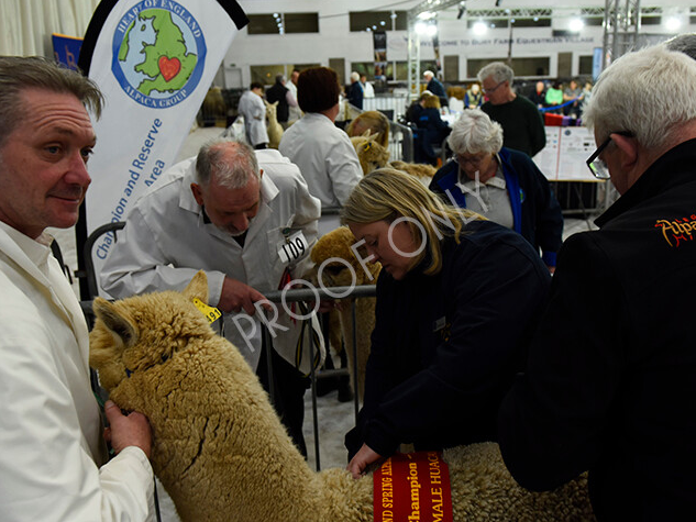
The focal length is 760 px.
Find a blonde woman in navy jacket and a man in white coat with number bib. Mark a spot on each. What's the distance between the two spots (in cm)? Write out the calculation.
Blonde woman in navy jacket: pixel (439, 319), depth ≈ 216.2 cm
Man in white coat with number bib: pixel (232, 251), depth ≈ 280.9 cm
Difference across the image ≈ 73.1 cm
Depth difference = 280.9 − 216.2 = 64.7 cm
Straight-line distance = √(difference across the image² + depth difference²) = √(73.1² + 64.7²) = 97.6 cm
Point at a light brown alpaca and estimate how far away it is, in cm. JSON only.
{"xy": [362, 306], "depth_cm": 313.0}
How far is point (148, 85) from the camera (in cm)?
346.2
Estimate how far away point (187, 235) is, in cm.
278.6
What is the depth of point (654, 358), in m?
1.524
